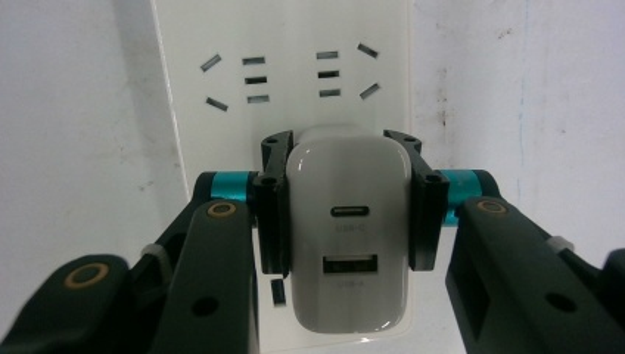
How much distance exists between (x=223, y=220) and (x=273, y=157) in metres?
0.028

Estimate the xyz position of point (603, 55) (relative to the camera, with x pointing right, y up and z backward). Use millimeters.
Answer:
(136, 56, -148)

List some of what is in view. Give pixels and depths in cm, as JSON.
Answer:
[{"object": "strip", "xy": [288, 44], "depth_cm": 10.9}, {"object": "white USB charger", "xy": [347, 244], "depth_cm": 8.7}]

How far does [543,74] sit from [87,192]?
8.51 inches

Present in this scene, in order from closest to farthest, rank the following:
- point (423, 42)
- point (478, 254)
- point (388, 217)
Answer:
point (478, 254) < point (388, 217) < point (423, 42)

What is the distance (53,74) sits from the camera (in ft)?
0.431

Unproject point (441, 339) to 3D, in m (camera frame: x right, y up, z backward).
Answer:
(0.072, -0.091, -0.178)

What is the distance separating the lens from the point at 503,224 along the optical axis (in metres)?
0.067

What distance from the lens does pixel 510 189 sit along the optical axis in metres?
0.160

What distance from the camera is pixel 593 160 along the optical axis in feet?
0.526

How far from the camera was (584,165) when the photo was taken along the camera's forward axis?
16.1 cm

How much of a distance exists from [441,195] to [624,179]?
154 mm

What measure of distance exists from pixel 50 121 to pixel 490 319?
0.561ft

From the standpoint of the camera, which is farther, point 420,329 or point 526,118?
point 420,329

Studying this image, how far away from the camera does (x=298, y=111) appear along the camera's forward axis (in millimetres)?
114

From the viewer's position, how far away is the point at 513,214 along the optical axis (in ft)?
0.232

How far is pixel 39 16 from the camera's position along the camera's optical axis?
12.6cm

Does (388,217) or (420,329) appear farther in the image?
(420,329)
